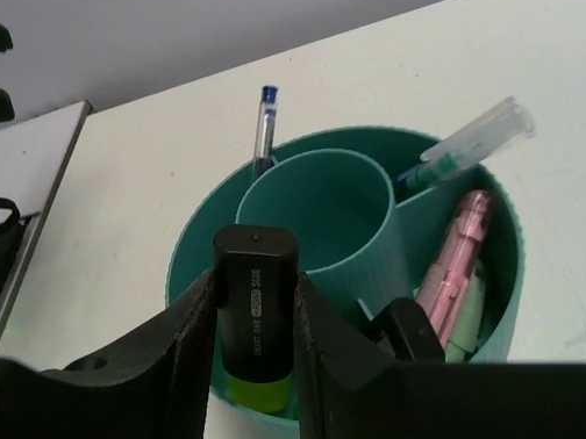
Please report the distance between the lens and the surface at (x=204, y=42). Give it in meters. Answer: Around 0.527 m.
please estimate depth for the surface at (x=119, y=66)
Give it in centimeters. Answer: Around 53.9 cm.
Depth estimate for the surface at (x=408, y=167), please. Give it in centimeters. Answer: Around 23.4 cm.
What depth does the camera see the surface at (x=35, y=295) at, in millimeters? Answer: Around 365 mm.
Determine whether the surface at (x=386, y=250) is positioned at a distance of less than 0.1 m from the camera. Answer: No.
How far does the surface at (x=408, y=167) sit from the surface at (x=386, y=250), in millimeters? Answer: Around 80 mm.
